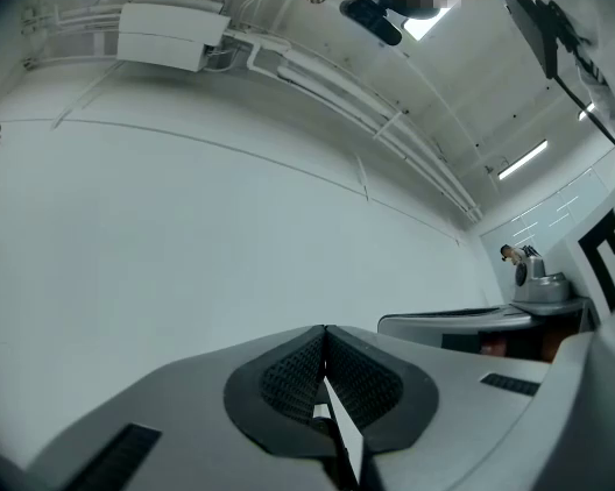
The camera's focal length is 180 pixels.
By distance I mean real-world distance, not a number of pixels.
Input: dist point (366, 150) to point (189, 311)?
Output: 2.23 m.
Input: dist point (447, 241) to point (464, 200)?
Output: 0.94 m.
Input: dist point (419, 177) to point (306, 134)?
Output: 2.24 m.
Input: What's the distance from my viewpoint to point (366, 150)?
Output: 1.89 m.
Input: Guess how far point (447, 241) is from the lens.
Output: 2.01 m.
